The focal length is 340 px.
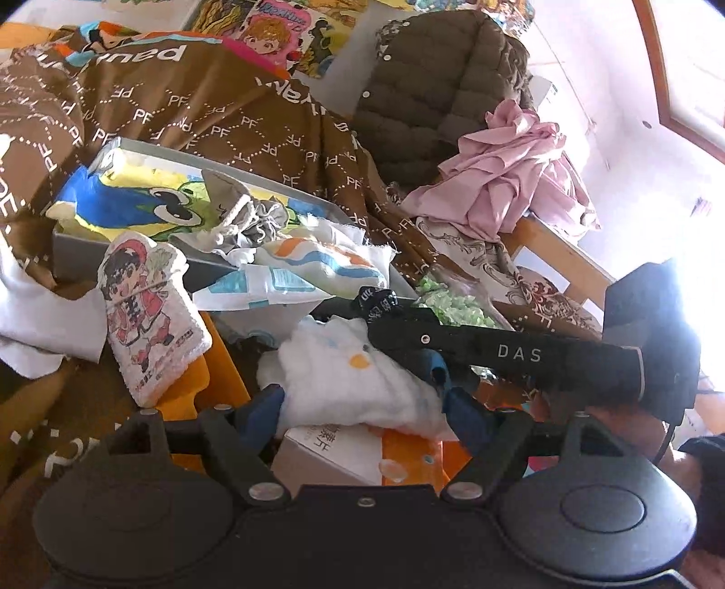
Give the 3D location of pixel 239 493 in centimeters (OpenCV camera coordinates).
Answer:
(-2.6, 3.7, 5.8)

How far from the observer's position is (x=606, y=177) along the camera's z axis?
94.96 inches

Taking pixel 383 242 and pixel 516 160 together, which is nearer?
pixel 383 242

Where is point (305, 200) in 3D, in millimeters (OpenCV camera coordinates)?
(-95, -174, 502)

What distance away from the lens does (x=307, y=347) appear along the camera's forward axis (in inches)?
6.88

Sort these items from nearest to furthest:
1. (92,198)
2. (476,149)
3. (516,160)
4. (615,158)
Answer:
(92,198)
(516,160)
(476,149)
(615,158)

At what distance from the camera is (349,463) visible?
133 millimetres

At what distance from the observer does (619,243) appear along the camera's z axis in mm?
2310

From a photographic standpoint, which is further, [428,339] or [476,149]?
[476,149]

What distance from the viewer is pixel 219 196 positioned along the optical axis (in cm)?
31.4

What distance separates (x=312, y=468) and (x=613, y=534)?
11.8cm

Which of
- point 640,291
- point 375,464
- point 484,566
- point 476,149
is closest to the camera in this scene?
point 484,566

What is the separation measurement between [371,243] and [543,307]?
29.9 cm

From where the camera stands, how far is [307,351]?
6.75 inches

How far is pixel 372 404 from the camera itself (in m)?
0.15

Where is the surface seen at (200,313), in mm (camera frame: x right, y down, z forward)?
(-87, 1, 162)

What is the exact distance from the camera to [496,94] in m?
0.72

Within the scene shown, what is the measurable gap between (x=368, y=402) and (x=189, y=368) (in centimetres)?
8.3

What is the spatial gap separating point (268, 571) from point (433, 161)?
36.19 inches

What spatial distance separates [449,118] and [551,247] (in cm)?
43.1

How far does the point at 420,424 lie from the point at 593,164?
310.7cm

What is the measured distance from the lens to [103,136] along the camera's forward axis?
0.31m

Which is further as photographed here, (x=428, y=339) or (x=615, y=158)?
(x=615, y=158)
